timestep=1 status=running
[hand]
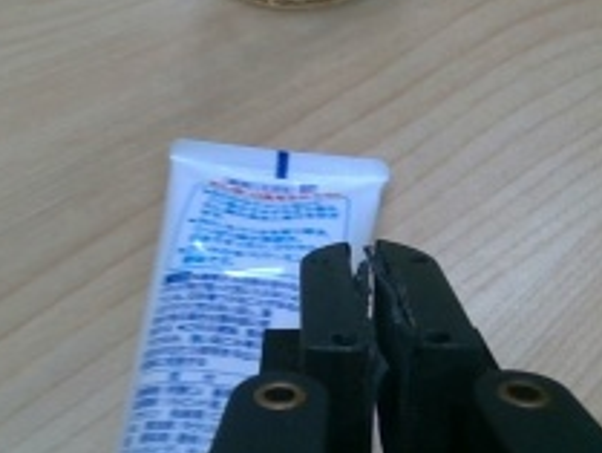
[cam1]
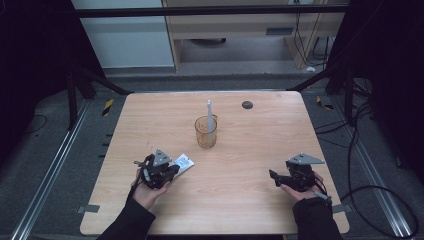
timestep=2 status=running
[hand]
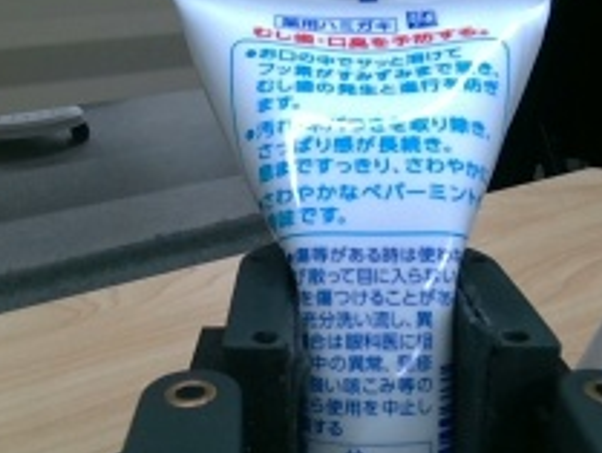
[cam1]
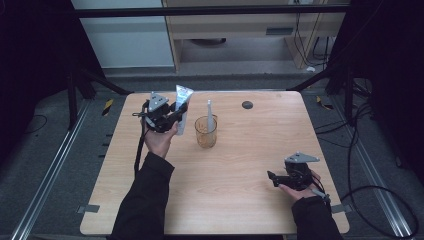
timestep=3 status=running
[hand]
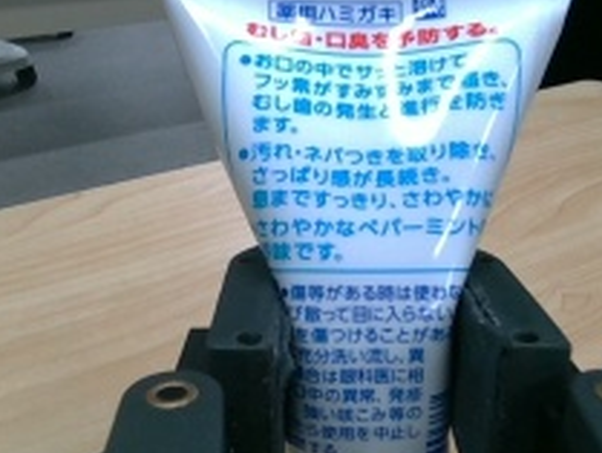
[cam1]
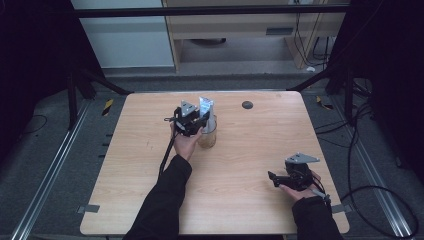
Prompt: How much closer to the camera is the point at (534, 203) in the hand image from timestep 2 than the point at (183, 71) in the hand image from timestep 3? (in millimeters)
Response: 1234

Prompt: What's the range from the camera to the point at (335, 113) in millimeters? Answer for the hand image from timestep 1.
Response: 198

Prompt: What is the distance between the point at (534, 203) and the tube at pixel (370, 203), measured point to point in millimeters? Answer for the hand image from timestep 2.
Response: 505

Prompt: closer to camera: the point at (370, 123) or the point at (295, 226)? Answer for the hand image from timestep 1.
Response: point at (295, 226)

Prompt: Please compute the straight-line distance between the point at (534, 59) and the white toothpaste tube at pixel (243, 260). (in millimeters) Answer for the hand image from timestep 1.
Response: 128

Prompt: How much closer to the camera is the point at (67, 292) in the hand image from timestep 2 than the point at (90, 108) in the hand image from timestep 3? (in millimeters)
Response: 322

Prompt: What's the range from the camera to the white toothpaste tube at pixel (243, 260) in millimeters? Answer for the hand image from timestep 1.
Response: 145

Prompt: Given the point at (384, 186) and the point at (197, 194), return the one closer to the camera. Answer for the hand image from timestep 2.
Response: point at (384, 186)

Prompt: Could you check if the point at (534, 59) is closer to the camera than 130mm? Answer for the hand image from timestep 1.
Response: no

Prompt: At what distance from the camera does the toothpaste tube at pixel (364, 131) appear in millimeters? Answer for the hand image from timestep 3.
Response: 87

